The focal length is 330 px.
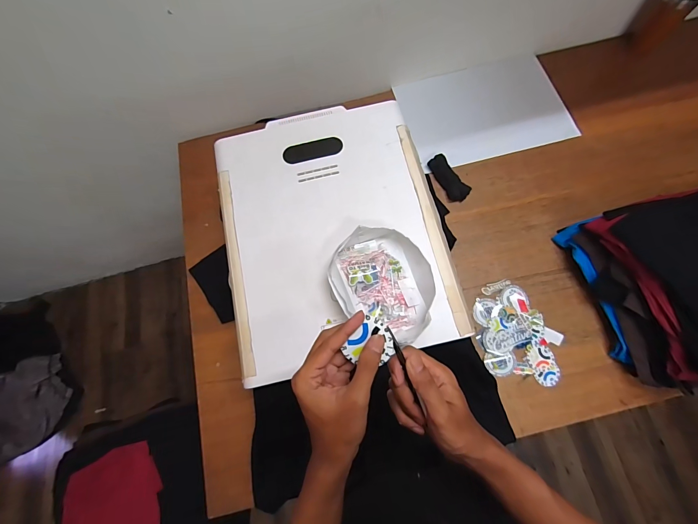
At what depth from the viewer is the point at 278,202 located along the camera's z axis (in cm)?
64.1

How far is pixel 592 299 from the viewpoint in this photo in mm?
693

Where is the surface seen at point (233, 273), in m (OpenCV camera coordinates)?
(-0.215, 0.021, 0.606)

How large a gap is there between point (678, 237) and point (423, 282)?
460 millimetres

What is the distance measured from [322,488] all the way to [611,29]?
1.30 meters

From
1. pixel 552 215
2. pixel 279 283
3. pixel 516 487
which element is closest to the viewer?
pixel 516 487

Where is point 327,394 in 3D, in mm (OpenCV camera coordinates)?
(-21, 130, 321)

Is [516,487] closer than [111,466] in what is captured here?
Yes

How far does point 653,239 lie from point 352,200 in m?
0.55

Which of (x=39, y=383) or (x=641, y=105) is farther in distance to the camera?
(x=39, y=383)

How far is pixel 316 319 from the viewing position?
570 millimetres

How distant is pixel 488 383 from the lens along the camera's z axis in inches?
25.25

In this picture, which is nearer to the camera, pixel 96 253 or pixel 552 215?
pixel 552 215

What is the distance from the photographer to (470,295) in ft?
2.39

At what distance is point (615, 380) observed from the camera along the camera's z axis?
2.173 ft

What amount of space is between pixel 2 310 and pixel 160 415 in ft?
4.75

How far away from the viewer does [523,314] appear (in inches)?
27.74

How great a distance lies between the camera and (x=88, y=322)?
1.64 m

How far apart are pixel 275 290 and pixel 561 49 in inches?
44.41

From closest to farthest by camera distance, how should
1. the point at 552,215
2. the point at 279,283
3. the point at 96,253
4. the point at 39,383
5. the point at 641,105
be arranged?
the point at 279,283 < the point at 552,215 < the point at 641,105 < the point at 39,383 < the point at 96,253

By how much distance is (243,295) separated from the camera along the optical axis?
58.9 cm

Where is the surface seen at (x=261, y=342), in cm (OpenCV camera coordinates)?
(-15.2, 14.0, 56.6)

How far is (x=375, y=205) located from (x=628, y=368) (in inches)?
23.50
